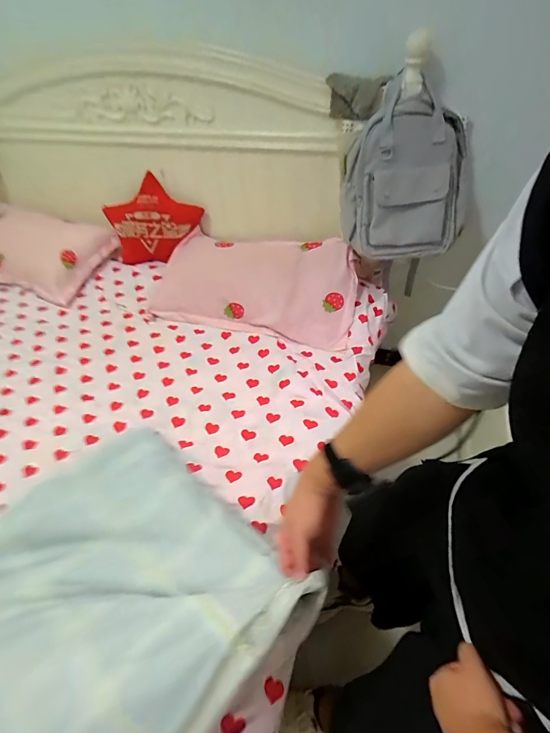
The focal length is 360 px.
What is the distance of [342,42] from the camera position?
0.95 metres

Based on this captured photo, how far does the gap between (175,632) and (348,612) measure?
2.108ft

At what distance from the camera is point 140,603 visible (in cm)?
57.9

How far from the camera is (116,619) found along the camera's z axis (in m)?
0.57

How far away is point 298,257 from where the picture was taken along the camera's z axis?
51.17 inches

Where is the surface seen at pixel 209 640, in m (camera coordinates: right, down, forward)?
(-0.083, 0.348, 0.458)

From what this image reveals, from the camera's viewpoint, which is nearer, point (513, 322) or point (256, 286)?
point (513, 322)

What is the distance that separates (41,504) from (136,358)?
525 millimetres

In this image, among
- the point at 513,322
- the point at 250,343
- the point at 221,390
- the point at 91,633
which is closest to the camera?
the point at 513,322

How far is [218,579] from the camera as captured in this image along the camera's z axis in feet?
1.80

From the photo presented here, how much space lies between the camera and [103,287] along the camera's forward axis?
1.47 metres

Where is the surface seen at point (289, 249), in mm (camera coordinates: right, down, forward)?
(53, -433, 1337)

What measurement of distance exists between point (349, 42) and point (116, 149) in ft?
3.11

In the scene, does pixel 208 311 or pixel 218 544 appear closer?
pixel 218 544

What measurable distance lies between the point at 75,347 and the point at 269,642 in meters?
1.11

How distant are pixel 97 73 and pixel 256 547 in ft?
5.20

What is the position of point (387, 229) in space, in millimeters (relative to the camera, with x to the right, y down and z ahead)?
(339, -415, 1087)

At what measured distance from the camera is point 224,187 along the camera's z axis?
1.42 meters

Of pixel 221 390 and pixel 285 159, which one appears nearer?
pixel 221 390

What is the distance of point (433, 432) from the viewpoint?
1.514ft

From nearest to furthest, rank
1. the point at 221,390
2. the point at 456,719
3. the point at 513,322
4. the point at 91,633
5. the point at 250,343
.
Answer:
the point at 513,322, the point at 456,719, the point at 91,633, the point at 221,390, the point at 250,343

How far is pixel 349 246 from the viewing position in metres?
1.18

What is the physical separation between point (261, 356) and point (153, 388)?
0.34 metres
